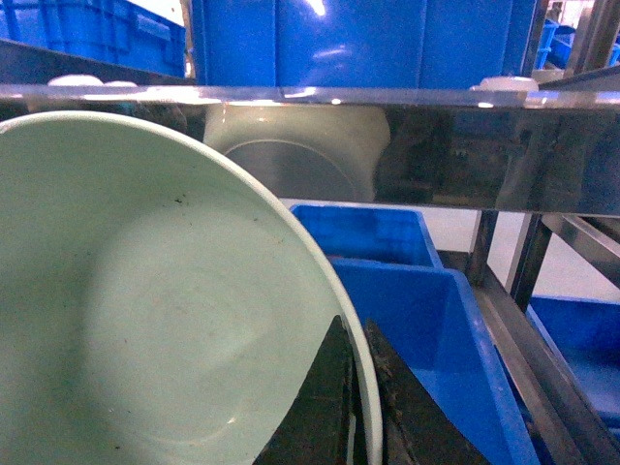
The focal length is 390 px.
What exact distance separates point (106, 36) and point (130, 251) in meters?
0.64

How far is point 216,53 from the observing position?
1.754ft

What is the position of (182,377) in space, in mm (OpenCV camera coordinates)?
(-41, 41, 118)

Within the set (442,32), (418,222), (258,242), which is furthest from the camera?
(418,222)

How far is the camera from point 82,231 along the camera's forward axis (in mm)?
113

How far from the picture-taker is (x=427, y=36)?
0.48m

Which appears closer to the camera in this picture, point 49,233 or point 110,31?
point 49,233

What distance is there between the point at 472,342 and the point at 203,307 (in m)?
0.35

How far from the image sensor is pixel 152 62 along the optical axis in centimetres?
72.5

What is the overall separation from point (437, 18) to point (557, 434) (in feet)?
1.83

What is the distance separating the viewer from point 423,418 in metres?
0.07

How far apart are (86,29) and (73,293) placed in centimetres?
61.0

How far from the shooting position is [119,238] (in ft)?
0.38

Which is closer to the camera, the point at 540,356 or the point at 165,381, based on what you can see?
the point at 165,381

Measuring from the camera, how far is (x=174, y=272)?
11.4 cm

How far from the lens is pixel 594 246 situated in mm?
633

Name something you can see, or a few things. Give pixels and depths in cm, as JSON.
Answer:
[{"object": "green bowl", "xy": [166, 310], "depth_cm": 11.7}]

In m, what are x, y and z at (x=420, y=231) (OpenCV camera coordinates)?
(0.222, -0.023, 0.839)
